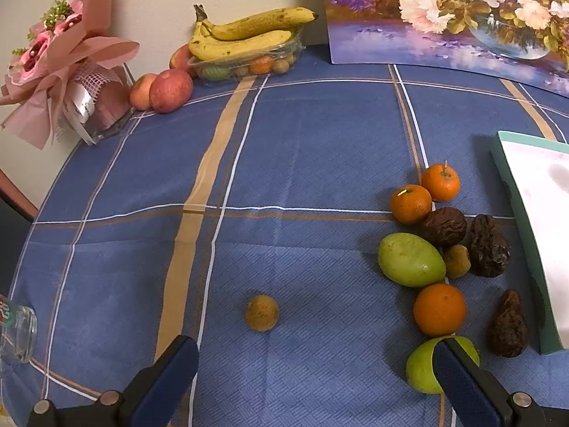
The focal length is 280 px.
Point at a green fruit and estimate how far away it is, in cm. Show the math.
Location: (409, 260)
Edges: (411, 234), (411, 287)
Size in pixels = 287 - 234 = 53 px
Physical size ≈ 3.8 cm
Depth = focal length * physical size / size in pixels = 280 * 3.8 / 53 = 20.1 cm
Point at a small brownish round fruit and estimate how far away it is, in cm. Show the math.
Location: (261, 314)
Edges: (257, 331), (266, 295)
Size in pixels = sqrt((266 - 257)^2 + (331 - 295)^2) = 37 px
Physical size ≈ 2.7 cm
Depth = focal length * physical size / size in pixels = 280 * 2.7 / 37 = 20.4 cm
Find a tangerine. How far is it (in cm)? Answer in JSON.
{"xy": [440, 308], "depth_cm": 17.2}
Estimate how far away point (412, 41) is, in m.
0.321
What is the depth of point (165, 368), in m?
0.078
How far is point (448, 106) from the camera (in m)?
0.295
